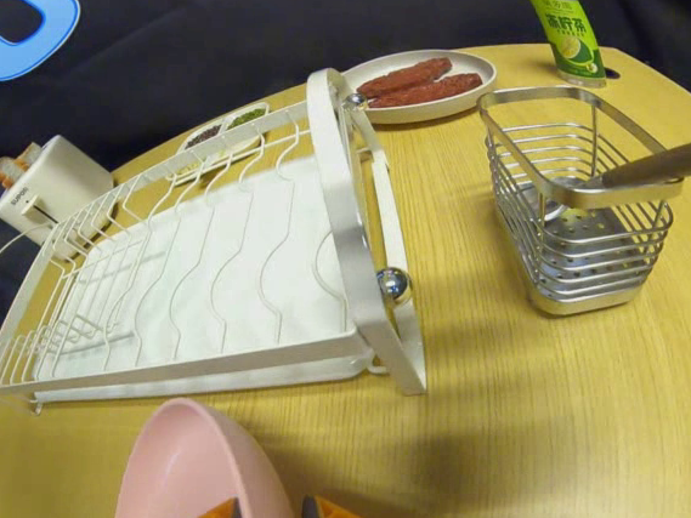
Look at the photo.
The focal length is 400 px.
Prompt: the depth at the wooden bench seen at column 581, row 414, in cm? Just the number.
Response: 16.4

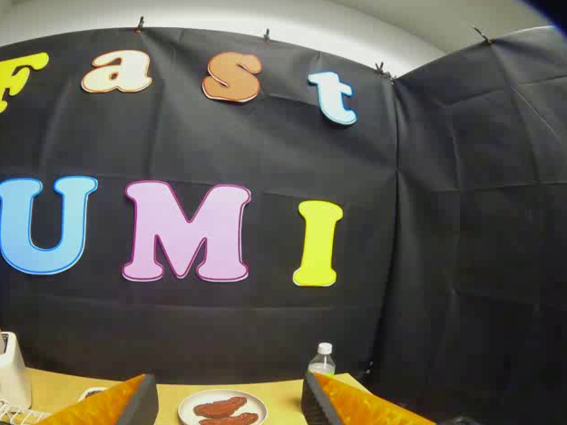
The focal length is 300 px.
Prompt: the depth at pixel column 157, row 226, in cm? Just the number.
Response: 74.0

